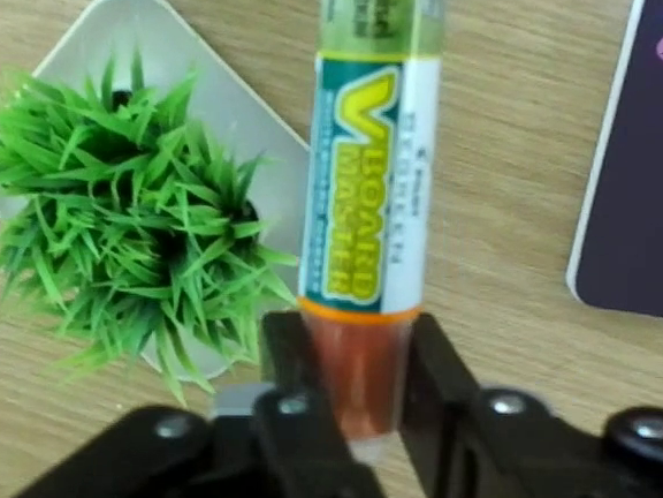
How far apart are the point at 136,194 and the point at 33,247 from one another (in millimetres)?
40

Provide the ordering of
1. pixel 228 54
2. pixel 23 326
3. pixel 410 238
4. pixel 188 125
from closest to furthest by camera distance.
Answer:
1. pixel 410 238
2. pixel 188 125
3. pixel 228 54
4. pixel 23 326

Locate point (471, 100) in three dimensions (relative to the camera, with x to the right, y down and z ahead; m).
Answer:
(0.051, -0.055, 0.331)

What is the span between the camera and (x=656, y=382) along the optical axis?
35.3 centimetres

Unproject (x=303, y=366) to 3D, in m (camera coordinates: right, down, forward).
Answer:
(-0.005, 0.020, 0.143)

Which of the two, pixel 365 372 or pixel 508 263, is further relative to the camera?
pixel 508 263

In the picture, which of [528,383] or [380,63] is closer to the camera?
[380,63]

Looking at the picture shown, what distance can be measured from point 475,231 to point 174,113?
0.13m

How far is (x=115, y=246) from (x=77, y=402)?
0.13 m

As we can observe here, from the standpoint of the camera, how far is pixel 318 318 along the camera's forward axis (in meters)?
0.16

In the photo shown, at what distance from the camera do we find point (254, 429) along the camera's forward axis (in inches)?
4.83

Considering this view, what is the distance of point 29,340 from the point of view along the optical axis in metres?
0.36

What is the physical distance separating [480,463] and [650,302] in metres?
0.23

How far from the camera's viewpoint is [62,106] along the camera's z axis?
0.865 ft

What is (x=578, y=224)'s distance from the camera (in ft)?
1.11

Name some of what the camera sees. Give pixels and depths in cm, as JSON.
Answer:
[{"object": "orange marker", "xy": [370, 173], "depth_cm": 14.8}]

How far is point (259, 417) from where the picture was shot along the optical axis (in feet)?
0.41

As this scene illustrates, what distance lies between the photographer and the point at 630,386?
35.4 cm
